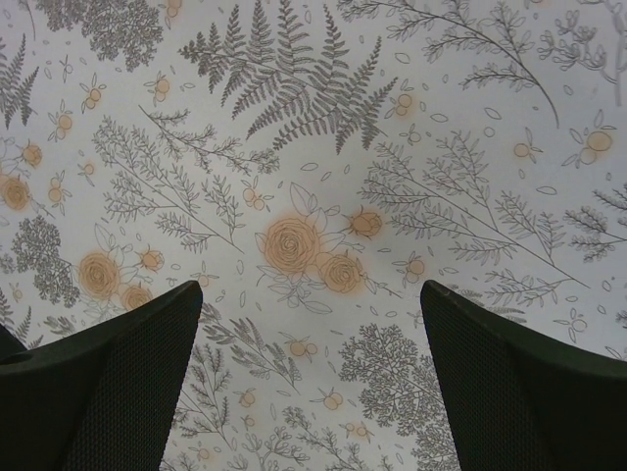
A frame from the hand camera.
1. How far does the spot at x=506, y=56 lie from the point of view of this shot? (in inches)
9.1 inches.
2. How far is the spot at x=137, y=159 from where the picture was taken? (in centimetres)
29.8 centimetres.
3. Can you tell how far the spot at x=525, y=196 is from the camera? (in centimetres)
23.8 centimetres.
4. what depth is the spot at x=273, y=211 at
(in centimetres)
27.8 centimetres.
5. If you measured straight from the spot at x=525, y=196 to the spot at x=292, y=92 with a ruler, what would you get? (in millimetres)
166 millimetres.
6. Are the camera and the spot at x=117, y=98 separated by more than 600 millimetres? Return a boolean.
False
